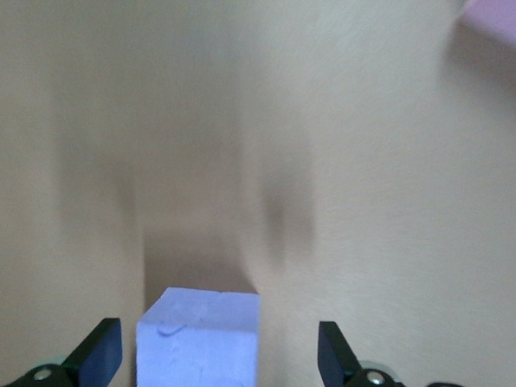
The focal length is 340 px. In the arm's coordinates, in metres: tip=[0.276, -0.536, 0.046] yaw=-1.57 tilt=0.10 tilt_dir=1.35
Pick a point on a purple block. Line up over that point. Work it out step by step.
Purple block: at (197, 335)
Spot straight below the gripper: (220, 338)
Offset right in the image: about -0.011 m
Offset up in the image: about 0.002 m
Image right, in the arm's axes = (cos(yaw), sin(yaw)) = (cos(-1.57), sin(-1.57)) = (0.001, -1.000)
Image up, in the arm's axes = (-sin(yaw), cos(yaw)) = (1.000, 0.001)
Move = offset right * image right + offset up * image up = -0.011 * (0.001, -1.000) + 0.002 * (1.000, 0.001) = (0.002, 0.011) m
Goal = tip + move = (0.276, -0.536) + (0.002, 0.011) = (0.278, -0.525) m
Distance to move = sqrt(0.002^2 + 0.011^2) = 0.011 m
Lined up to begin with (within 0.02 m)? 0.011 < 0.02, so yes
